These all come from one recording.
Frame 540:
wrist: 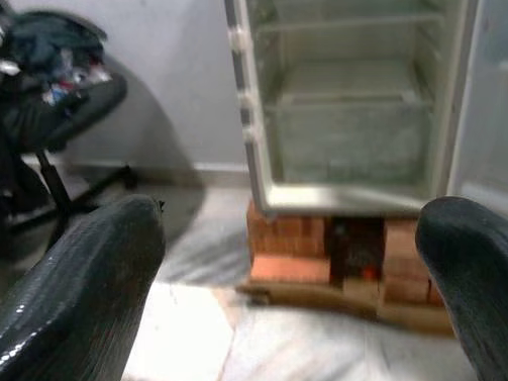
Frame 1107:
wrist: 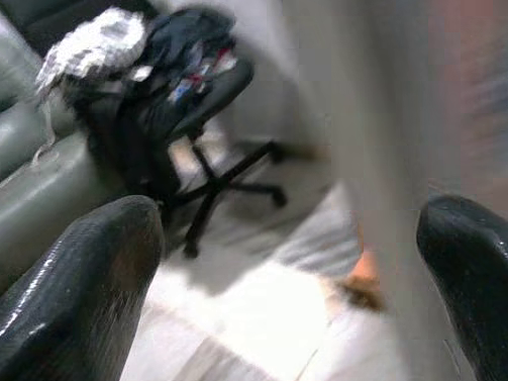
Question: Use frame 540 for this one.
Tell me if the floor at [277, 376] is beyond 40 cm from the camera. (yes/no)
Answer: Yes.

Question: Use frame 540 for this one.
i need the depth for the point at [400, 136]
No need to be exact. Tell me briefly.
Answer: Somewhere near 93 cm.

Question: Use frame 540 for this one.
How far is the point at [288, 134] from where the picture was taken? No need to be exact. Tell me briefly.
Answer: Around 98 cm.

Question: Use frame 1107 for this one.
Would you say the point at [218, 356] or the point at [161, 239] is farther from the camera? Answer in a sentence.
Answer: The more distant is the point at [218, 356].

